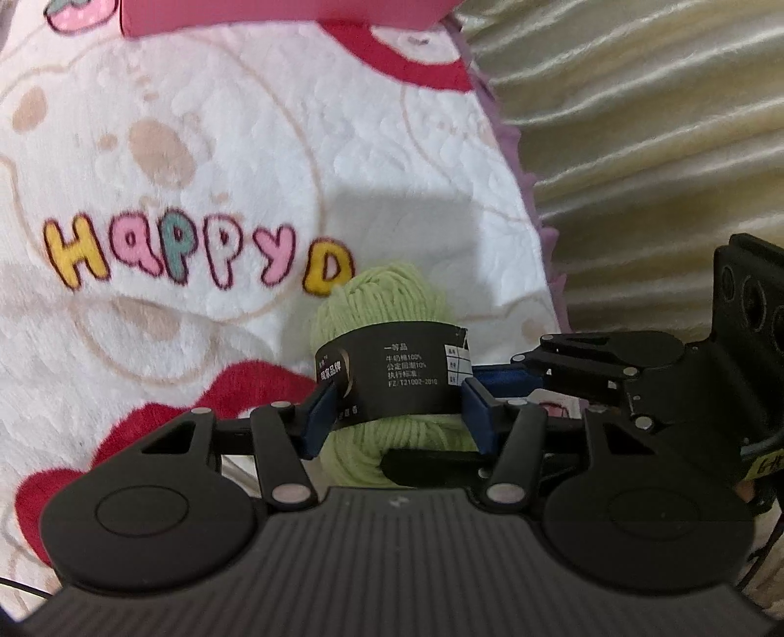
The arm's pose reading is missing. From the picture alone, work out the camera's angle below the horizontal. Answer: 56°
